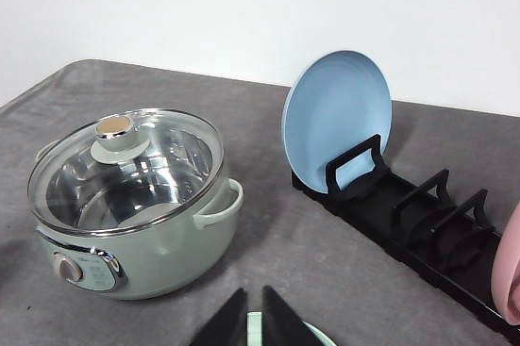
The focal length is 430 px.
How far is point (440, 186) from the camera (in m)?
0.56
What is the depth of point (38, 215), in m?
0.48
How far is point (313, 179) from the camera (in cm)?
61.3
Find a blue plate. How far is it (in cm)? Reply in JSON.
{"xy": [338, 106], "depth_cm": 61.7}
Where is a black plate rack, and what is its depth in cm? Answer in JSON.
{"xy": [382, 215], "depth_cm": 59.5}
